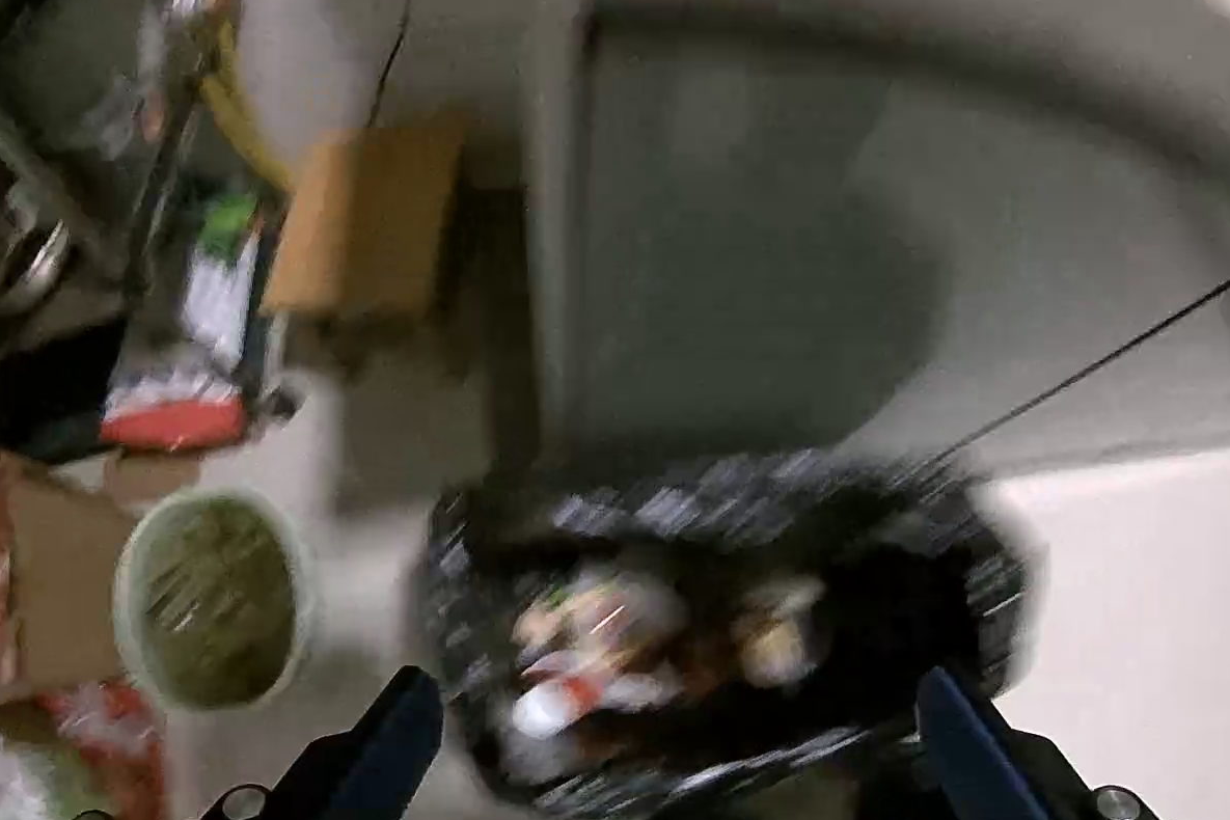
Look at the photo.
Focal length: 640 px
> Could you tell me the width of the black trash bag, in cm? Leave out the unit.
22.7
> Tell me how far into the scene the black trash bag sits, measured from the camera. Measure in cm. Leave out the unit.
69.3
